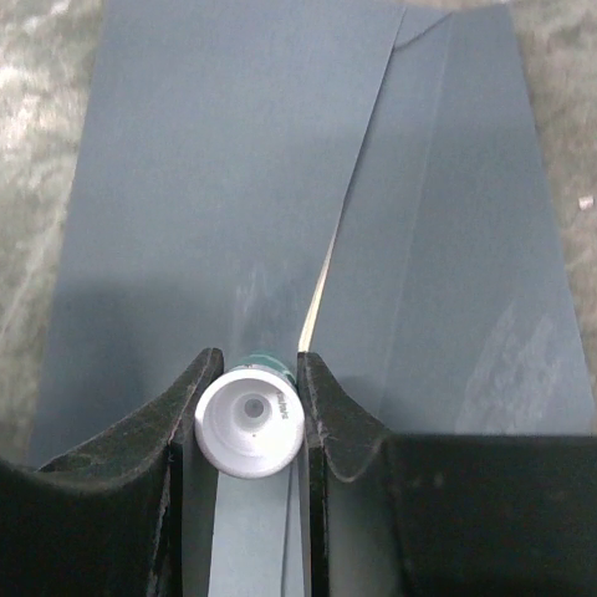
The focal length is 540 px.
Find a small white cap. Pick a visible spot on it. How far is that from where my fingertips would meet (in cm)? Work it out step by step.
Where the fingertips would meet: at (263, 364), depth ~ 14.9 cm
Small white cap: at (250, 411), depth ~ 10.7 cm
Forward = object depth - fingertip depth = 10.7 - 14.9 = -4.2 cm
Right of the fingertips ~ -0.1 cm
Down from the fingertips ~ 0.4 cm
Straight-line distance = sqrt(forward**2 + right**2 + down**2) = sqrt((-4.2)**2 + (-0.1)**2 + 0.4**2) = 4.2 cm
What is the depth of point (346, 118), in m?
0.170
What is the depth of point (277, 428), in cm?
10.1
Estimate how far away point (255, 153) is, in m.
0.173
